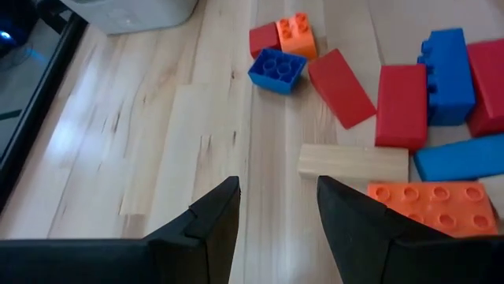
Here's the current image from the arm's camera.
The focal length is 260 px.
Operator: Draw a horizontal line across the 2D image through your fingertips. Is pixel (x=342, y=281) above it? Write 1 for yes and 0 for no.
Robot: 0.
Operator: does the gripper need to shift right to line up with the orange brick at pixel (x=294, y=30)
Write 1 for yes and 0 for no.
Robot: 1
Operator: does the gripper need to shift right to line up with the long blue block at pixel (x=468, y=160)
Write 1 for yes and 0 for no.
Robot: 1
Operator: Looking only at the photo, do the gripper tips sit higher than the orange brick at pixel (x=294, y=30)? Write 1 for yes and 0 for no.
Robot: 0.
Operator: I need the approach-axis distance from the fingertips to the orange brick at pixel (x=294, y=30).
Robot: About 17.8 cm.
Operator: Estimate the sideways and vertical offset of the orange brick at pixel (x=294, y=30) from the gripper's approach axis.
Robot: 2.9 cm to the right, 7.5 cm up.
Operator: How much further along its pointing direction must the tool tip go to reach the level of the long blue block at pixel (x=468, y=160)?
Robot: About 5.1 cm.
